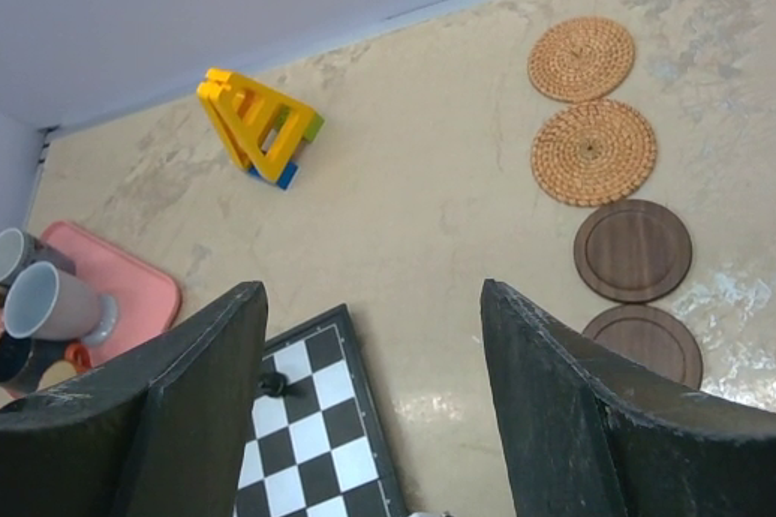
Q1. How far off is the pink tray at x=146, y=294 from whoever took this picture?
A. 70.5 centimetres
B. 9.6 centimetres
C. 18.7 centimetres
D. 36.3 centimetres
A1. A. 70.5 centimetres

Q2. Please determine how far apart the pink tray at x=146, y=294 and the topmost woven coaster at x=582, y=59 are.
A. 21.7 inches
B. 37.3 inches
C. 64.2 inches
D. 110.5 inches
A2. A. 21.7 inches

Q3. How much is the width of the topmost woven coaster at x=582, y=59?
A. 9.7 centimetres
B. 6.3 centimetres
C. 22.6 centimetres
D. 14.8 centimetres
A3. A. 9.7 centimetres

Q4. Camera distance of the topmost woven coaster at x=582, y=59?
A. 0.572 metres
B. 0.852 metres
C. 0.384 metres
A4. A. 0.572 metres

